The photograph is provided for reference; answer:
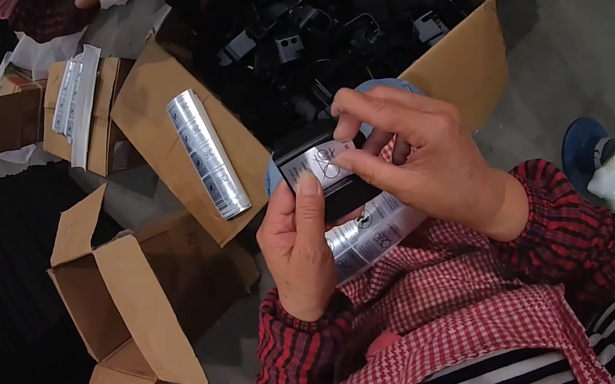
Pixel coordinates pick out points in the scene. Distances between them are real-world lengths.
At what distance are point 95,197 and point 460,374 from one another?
674mm

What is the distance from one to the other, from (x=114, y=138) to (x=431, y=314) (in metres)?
0.856

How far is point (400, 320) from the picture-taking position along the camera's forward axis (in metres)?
0.320

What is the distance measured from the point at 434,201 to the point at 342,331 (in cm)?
14.0

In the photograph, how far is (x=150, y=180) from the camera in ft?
3.330

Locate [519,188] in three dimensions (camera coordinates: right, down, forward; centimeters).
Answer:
(16.8, -0.9, 18.9)

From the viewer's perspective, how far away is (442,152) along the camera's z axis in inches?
6.55

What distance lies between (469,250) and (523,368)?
0.197m

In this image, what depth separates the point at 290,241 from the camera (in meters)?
0.227

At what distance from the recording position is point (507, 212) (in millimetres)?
180

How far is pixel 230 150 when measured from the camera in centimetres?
58.6

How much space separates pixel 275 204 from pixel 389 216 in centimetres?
16.7

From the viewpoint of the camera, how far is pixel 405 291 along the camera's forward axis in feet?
1.124

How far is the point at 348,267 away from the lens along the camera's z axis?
14.55 inches

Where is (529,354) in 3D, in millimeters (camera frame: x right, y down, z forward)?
(166, 111, 144)

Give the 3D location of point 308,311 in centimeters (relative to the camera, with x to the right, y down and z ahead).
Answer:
(0.2, 9.8, 22.9)

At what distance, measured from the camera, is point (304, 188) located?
22.6 cm
